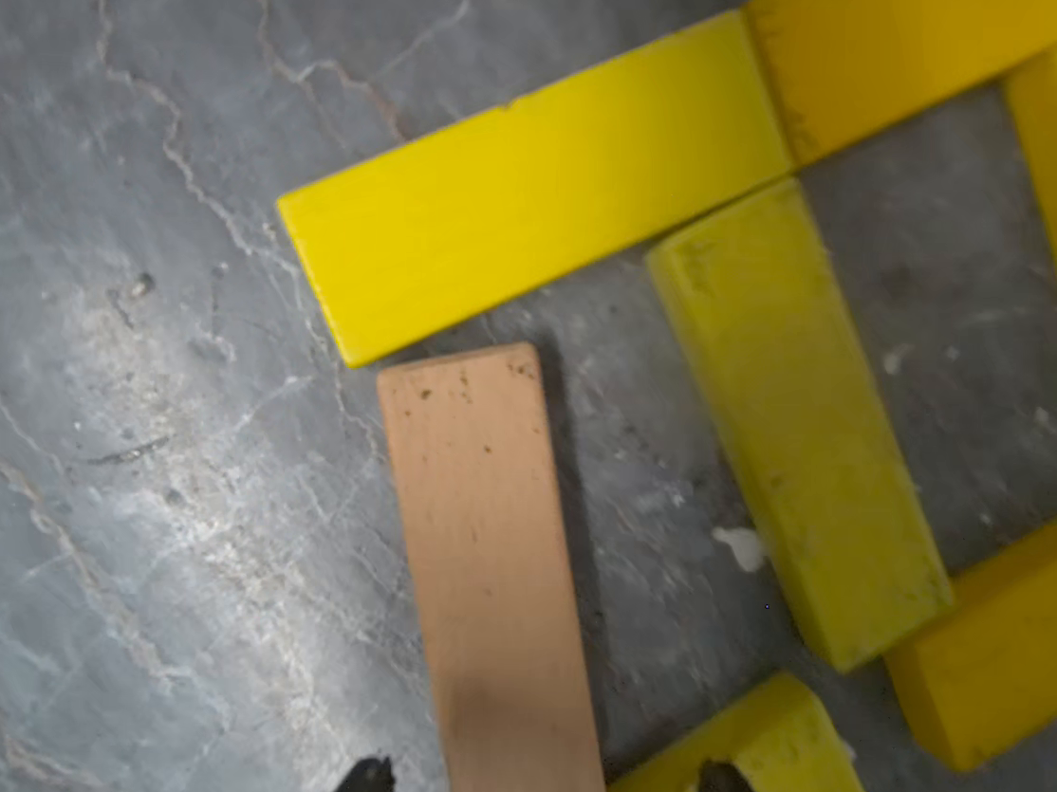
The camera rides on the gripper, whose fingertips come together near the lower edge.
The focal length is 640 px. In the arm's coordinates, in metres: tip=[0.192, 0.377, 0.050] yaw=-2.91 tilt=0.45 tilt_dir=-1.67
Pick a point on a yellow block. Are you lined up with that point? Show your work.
Yellow block: at (743, 278)
Where the gripper would land: (539, 713)
Offset right in the picture ~ 0.036 m
Offset up in the picture ~ 0.076 m
Picture right, in the arm's axes = (cos(yaw), sin(yaw)) = (cos(-2.91), sin(-2.91)) = (-0.973, -0.230)
Picture up, in the arm's axes = (-sin(yaw), cos(yaw)) = (0.230, -0.973)
Move = offset right * picture right + offset up * picture up = 0.036 * (-0.973, -0.230) + 0.076 * (0.230, -0.973) = (-0.018, -0.082) m
Goal = tip + move = (0.192, 0.377) + (-0.018, -0.082) = (0.174, 0.295) m
Distance to move = sqrt((-0.018)**2 + (-0.082)**2) = 0.084 m
Lined up (within 0.02 m)? 0.084 >= 0.02, so no
